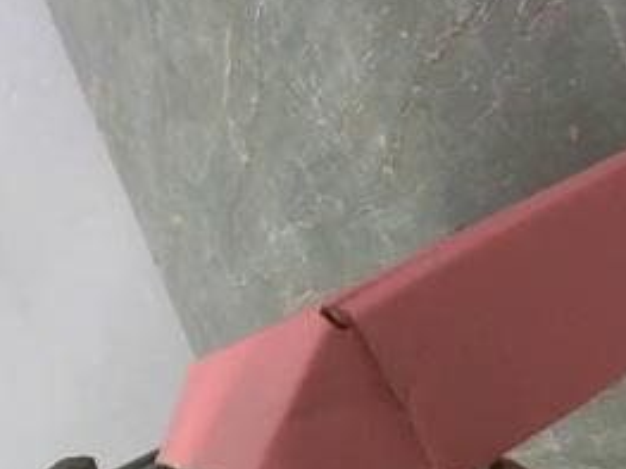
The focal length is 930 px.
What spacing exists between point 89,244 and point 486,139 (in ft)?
1.792

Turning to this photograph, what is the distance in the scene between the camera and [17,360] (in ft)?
2.317

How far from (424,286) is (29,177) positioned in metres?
0.643

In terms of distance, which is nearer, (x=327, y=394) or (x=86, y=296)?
(x=327, y=394)

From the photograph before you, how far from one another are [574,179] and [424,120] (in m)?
0.124

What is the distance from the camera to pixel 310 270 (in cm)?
37.3

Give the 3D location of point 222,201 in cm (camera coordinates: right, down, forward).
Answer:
(-4.3, -1.5, 45.2)

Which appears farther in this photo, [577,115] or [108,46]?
[108,46]

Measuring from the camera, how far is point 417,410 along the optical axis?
112mm

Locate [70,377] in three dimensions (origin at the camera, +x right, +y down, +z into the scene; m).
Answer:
(-0.190, 0.112, 0.718)

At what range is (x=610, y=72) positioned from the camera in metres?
0.178

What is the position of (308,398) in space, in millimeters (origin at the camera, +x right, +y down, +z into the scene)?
(-1, 20, 111)

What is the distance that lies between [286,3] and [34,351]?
0.488 metres

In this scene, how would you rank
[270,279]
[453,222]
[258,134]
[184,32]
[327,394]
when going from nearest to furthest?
[327,394] → [453,222] → [258,134] → [184,32] → [270,279]

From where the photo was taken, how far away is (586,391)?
11.9 cm

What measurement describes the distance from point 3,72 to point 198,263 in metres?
0.269

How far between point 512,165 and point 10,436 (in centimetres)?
58.5

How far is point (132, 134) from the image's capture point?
58.1 cm

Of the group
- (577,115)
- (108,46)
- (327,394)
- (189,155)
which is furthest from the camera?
(108,46)

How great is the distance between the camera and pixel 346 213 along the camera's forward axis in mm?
317

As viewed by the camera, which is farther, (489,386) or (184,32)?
(184,32)

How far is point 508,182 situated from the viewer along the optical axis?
0.726 feet

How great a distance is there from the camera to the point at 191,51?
40.5cm
